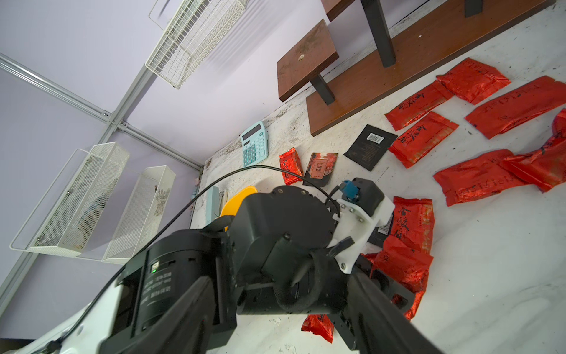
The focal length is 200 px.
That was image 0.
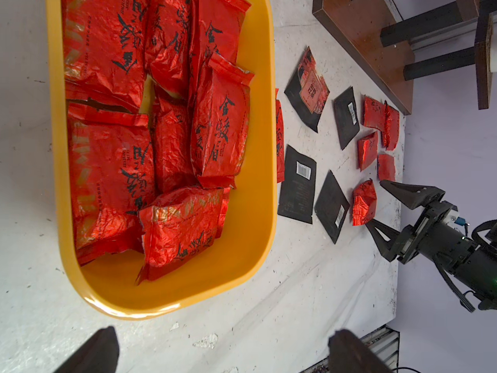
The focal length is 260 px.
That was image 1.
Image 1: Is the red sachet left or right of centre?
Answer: left
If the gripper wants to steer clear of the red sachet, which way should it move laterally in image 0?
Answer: left
